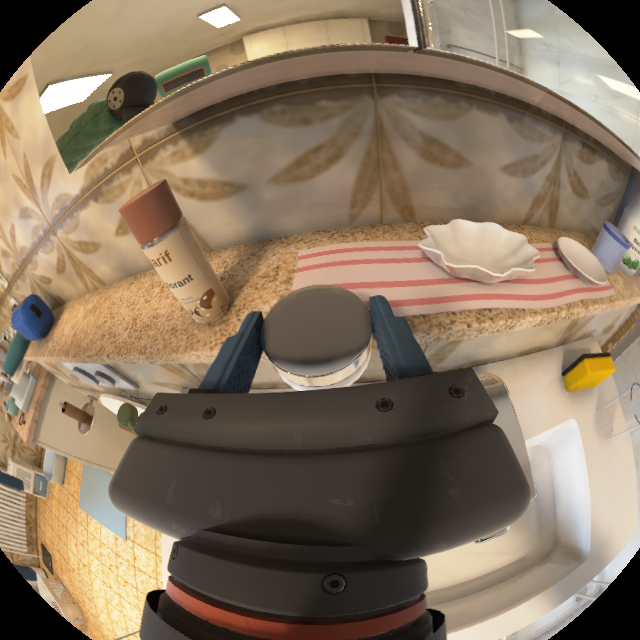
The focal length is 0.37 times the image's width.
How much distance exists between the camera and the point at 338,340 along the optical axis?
5.13 inches

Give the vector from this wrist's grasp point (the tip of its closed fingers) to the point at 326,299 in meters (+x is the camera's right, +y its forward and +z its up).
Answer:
(0.006, -0.002, 0.011)

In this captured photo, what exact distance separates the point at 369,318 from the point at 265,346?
0.206 feet

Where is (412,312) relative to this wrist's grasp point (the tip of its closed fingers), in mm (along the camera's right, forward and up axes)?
(84, 47, 5)

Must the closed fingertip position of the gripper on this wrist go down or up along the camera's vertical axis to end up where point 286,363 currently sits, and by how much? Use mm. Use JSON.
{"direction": "down", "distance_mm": 26}

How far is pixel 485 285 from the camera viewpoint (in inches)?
8.05

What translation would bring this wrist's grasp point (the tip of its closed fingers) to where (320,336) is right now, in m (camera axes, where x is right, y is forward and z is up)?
(0.003, -0.019, -0.011)

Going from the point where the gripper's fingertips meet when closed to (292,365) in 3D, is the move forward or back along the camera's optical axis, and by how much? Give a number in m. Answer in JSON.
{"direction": "back", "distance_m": 0.028}

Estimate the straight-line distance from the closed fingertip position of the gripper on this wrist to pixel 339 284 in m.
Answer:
0.091

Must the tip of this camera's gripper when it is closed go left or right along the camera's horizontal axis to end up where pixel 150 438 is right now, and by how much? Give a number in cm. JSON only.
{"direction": "left", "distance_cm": 5.1}

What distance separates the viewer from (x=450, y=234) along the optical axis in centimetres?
22.9

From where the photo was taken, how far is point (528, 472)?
92 mm

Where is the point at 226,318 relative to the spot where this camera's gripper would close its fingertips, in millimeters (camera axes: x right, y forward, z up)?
(-95, 80, -1)

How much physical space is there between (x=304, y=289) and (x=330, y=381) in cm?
6.6

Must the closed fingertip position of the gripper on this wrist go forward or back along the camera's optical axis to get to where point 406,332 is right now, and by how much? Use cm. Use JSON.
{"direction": "back", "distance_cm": 4.8}

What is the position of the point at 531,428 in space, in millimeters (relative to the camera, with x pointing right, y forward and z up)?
(283, 203, -145)

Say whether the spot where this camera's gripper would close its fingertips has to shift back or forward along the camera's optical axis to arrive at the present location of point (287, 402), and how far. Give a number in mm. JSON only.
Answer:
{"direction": "back", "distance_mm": 90}

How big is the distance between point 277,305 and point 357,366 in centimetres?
6.5

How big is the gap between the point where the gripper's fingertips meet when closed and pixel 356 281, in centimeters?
9.7

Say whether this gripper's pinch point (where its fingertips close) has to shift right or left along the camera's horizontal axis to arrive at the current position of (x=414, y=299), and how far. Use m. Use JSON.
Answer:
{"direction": "right", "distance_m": 0.090}
